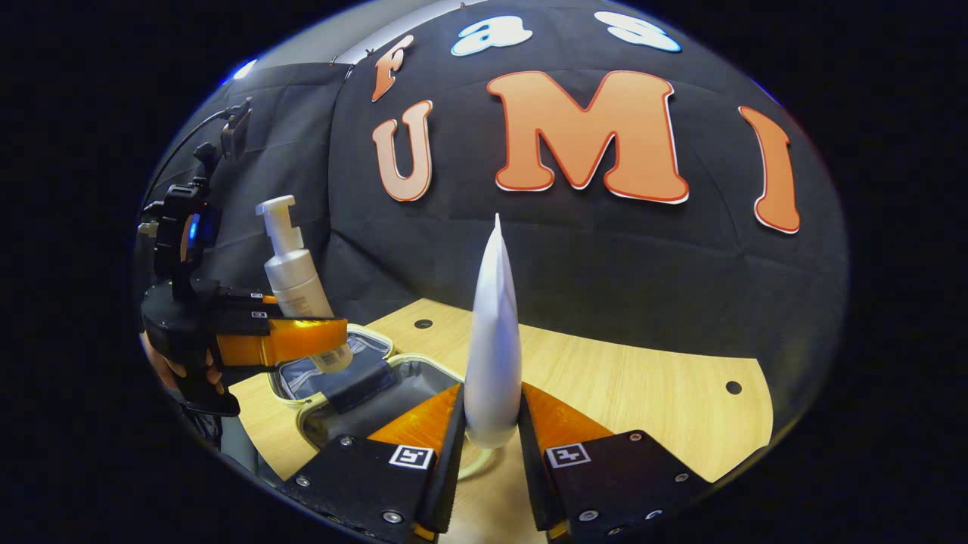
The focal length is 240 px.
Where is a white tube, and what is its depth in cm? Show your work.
Pixel: (492, 380)
Edges: (471, 331), (518, 331)
Size in pixels = 518 - 471 = 47 px
Actual size ≈ 2.0 cm
Distance from the camera = focal length * actual size / size in pixels = 240 * 2.0 / 47 = 10.2 cm
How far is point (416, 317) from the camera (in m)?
0.711
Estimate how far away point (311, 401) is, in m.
0.273
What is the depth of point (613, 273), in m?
0.454
